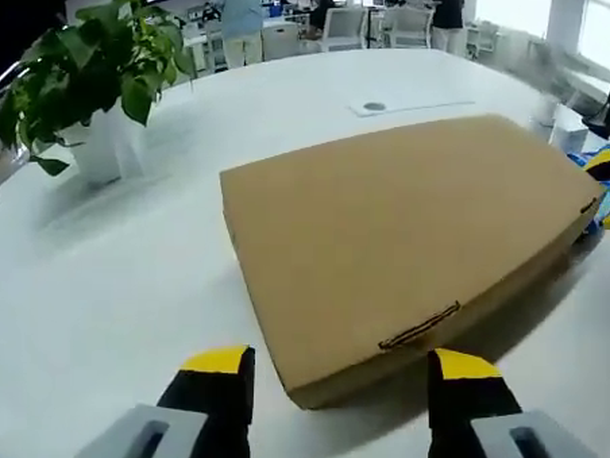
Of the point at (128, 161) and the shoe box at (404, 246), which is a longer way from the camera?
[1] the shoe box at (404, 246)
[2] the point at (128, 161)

2

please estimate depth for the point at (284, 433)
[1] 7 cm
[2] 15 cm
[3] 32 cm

2

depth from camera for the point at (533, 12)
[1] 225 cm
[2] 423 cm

1

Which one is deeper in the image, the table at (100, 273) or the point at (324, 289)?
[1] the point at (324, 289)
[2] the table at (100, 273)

2

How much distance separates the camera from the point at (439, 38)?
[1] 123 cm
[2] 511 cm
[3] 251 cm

3

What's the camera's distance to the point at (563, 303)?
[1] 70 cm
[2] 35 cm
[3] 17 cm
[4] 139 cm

3

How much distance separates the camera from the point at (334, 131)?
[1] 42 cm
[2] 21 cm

1

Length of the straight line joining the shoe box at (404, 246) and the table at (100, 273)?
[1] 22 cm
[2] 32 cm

2

